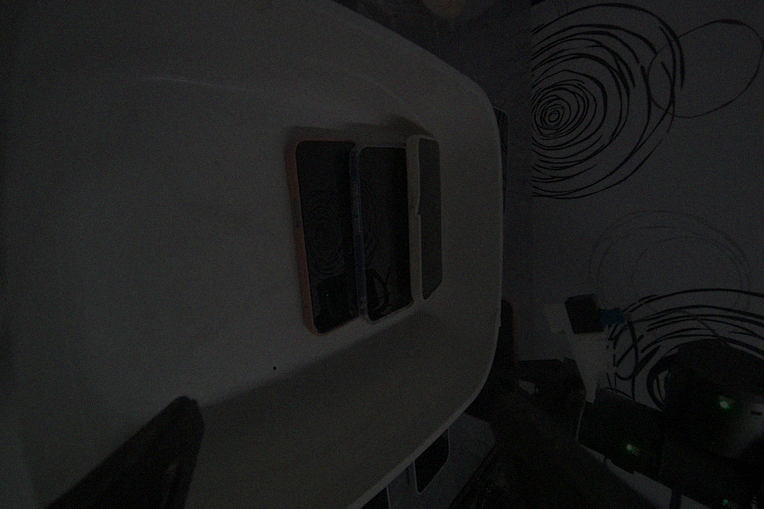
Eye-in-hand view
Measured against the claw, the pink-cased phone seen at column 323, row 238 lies left.
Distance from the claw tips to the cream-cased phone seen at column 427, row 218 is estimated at 23.8 centimetres.
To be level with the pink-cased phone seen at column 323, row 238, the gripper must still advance 16.1 centimetres.
